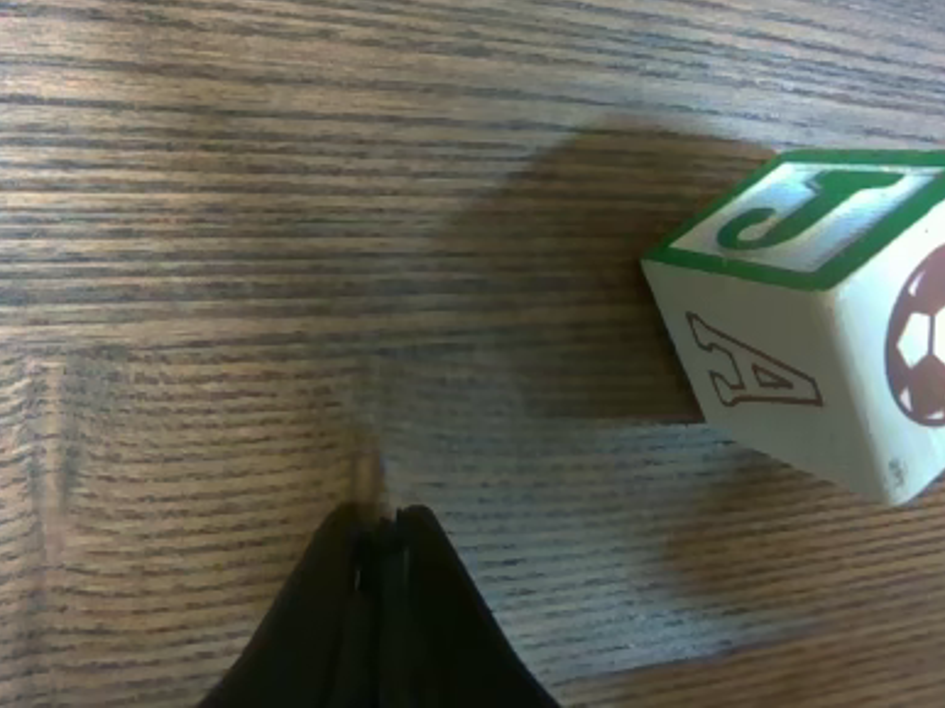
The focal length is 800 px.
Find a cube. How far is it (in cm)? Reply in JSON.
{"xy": [845, 290], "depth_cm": 8.1}
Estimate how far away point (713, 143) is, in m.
0.110
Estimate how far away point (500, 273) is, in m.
0.101
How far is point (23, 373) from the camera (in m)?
0.082
